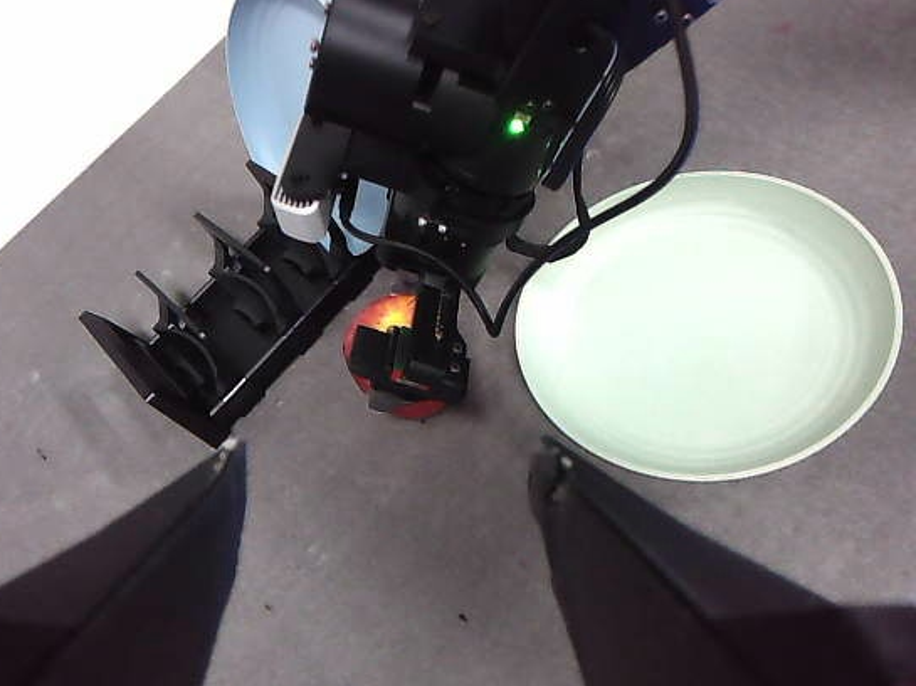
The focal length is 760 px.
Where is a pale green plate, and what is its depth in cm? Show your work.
Pixel: (720, 333)
Edges: (564, 431), (870, 236)
Apparent size = sqrt((870 - 564)^2 + (431 - 236)^2) = 363 px
Actual size: about 19.4 cm
Distance from the camera = focal length * actual size / apparent size = 760 * 19.4 / 363 = 40.6 cm
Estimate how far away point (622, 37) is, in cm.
26.0
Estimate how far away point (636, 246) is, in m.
0.491
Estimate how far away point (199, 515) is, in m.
0.104
